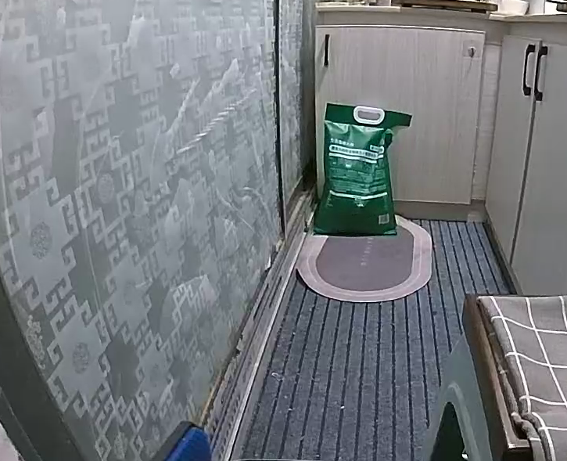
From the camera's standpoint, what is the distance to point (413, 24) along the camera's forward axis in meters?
1.384

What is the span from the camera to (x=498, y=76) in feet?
4.512

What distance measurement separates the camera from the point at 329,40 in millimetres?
1453

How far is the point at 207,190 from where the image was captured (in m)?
0.732

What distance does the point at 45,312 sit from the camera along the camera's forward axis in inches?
14.26

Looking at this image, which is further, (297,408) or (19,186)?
(297,408)

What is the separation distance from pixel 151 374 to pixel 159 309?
0.261 feet

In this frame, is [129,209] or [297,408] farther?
[297,408]

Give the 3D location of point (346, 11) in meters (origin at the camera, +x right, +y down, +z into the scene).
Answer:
(0.167, -0.702, 1.419)

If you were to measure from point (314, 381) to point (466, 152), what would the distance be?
966 mm

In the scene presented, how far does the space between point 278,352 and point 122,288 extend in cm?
60.9

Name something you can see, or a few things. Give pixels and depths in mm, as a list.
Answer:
- frosted sliding door (121, 151): 480 mm

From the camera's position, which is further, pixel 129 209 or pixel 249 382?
pixel 249 382

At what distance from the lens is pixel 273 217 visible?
1.156 m

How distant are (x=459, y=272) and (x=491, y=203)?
12.69 inches

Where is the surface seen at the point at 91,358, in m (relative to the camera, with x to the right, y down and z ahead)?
(-0.189, 0.114, 0.427)

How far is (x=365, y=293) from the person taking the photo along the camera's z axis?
1.233 meters

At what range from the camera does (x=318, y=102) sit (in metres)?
1.538
